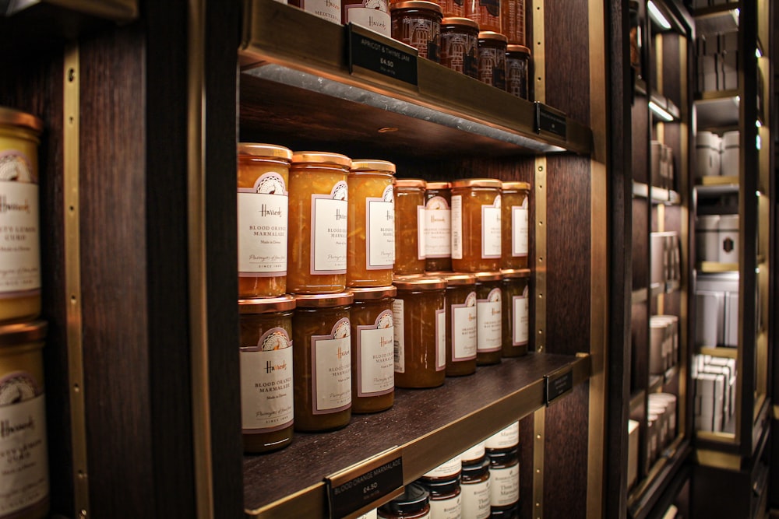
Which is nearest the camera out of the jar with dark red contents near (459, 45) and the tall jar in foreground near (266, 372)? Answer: the tall jar in foreground
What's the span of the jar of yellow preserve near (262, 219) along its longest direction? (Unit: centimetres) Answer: approximately 13.8 cm
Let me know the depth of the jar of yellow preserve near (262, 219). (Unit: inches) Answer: approximately 28.9 in
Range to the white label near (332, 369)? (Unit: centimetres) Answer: approximately 79.7 cm
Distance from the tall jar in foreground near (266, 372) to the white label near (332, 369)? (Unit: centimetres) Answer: approximately 8.4 cm
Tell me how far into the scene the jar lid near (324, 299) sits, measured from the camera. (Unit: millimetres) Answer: approximately 783 mm
